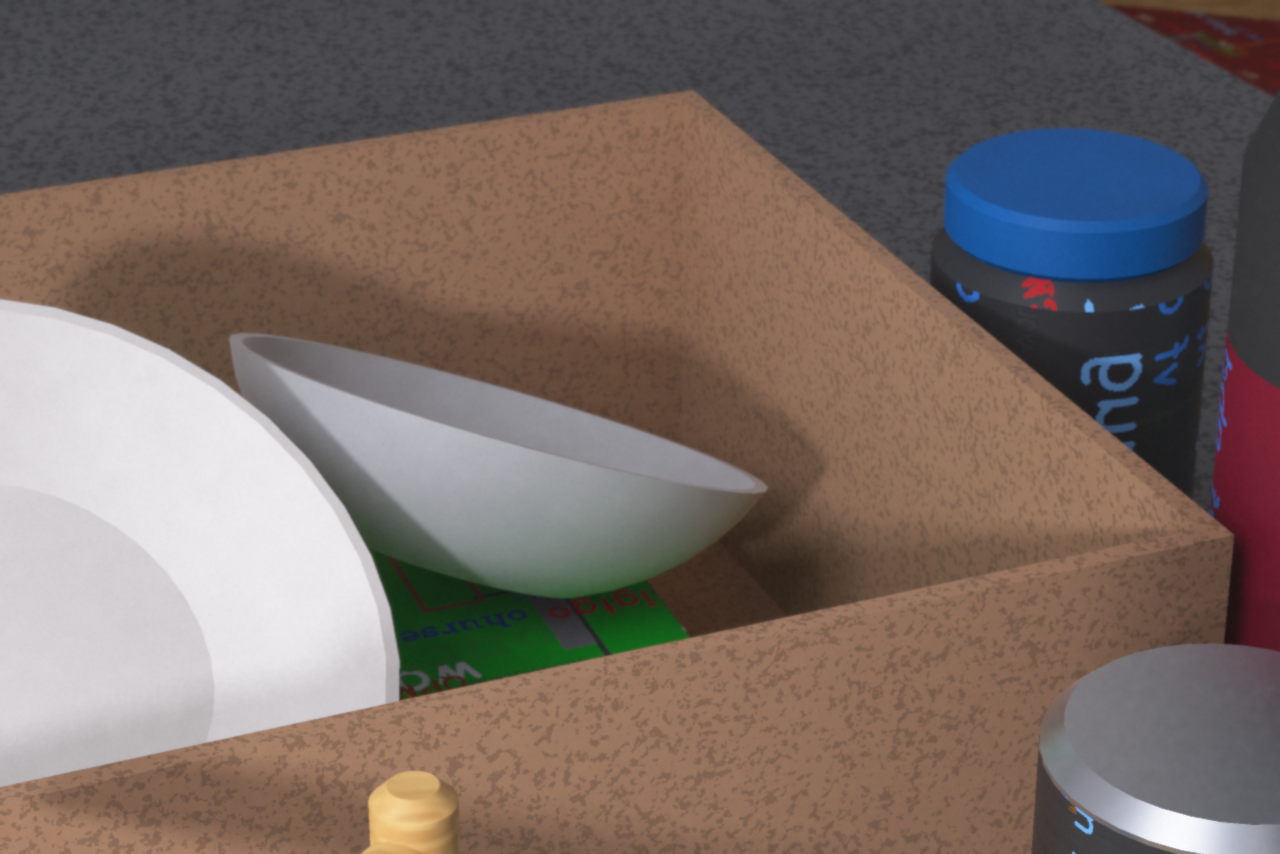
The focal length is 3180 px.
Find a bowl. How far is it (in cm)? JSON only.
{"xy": [486, 481], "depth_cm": 68.3}
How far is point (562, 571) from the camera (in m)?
0.71
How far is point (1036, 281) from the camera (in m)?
0.71
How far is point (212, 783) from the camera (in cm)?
54.5
